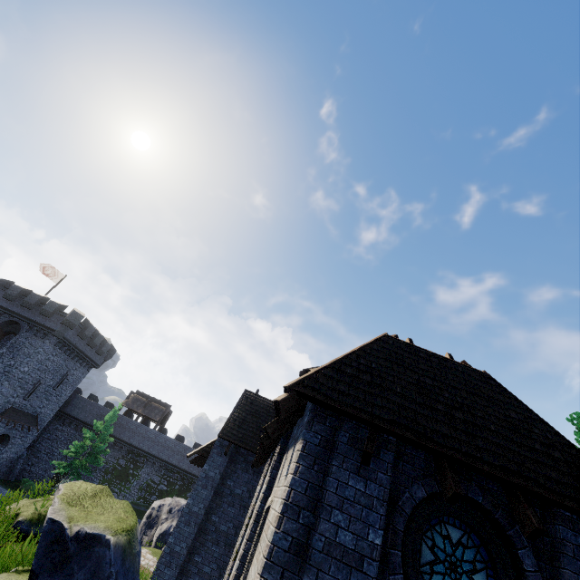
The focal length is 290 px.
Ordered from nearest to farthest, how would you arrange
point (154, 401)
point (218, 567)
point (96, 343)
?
point (218, 567), point (96, 343), point (154, 401)

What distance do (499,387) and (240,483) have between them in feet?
42.0

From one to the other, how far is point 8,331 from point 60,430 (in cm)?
1573

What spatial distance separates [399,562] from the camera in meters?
4.44

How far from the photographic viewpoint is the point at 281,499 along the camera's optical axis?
4.77 m

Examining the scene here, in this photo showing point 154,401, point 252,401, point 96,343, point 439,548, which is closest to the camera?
point 439,548

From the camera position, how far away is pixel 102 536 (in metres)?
4.00

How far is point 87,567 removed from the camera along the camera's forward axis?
383 cm

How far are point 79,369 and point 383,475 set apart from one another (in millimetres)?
44216

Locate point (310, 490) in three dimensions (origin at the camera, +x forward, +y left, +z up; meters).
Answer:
(4.76, -0.33, -3.29)

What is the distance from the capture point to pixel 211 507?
13.9m

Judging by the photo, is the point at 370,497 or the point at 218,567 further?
the point at 218,567

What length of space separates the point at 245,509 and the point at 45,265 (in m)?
37.3

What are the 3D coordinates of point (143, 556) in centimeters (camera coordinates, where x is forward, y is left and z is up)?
(1494, 754, -1375)

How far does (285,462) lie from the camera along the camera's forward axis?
253 inches

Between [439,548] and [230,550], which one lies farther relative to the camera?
[230,550]

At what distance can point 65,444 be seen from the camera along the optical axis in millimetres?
38344

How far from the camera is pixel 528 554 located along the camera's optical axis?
4691mm

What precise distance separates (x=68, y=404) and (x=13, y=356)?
45.0 feet

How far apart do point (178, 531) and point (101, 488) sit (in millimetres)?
10202

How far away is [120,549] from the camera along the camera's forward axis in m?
4.09

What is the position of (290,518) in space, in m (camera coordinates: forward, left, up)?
(4.52, -0.01, -3.57)

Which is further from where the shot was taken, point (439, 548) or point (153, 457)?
point (153, 457)
